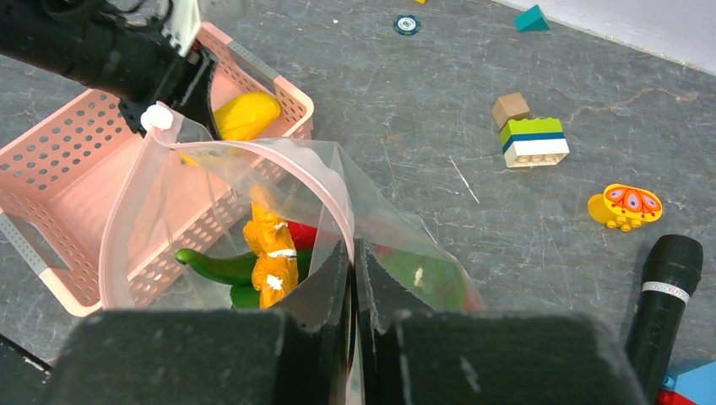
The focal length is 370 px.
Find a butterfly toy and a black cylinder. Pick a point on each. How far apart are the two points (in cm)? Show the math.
Butterfly toy: pixel (626, 205), depth ≈ 40.0 cm
Black cylinder: pixel (667, 288), depth ≈ 36.3 cm
Gap across the image ≈ 8.4 cm
Depth gap = 40.0 − 36.3 = 3.7 cm
Distance = √(gap across the image² + depth gap²) = √(8.4² + 3.7²) = 9.2 cm
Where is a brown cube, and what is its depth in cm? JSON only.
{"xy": [511, 109], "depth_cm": 45.0}
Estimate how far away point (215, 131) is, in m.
0.372
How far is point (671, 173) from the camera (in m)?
0.451
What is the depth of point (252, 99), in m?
0.417
